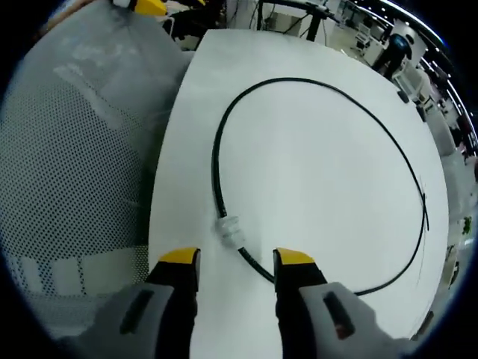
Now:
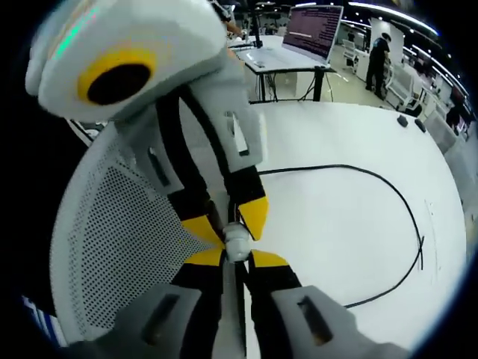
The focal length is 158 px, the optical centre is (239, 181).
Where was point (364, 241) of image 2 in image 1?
[345, 181]
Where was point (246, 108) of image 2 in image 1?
moved
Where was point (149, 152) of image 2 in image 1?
moved
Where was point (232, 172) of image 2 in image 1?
moved
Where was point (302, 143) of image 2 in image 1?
[276, 57]
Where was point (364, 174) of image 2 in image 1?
[352, 107]
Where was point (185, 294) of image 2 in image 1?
on the gripper
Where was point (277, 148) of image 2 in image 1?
[243, 56]
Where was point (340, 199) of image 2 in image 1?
[315, 116]
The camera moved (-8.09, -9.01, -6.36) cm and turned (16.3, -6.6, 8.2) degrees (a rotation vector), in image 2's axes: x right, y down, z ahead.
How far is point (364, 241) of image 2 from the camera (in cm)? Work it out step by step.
In image 1: (345, 181)
Lens distortion: too large to triangulate
Depth: about 21.3 cm
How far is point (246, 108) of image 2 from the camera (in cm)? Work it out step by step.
In image 1: it moved, so can't triangulate
Depth: about 7.2 cm
